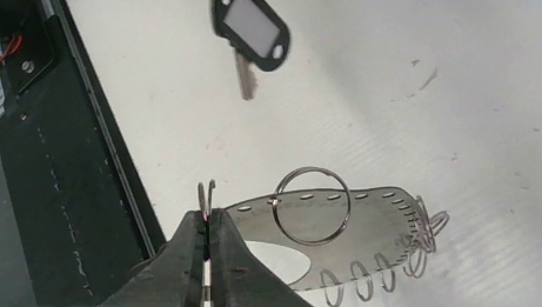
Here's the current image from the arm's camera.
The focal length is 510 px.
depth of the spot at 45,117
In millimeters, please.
roughly 505 millimeters
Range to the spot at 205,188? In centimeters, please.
roughly 40.4 centimeters
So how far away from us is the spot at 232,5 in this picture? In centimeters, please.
roughly 19.3 centimeters
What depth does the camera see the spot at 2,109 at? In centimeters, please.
roughly 54.0 centimeters
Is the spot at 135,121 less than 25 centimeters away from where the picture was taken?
no
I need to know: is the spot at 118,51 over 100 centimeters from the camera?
no
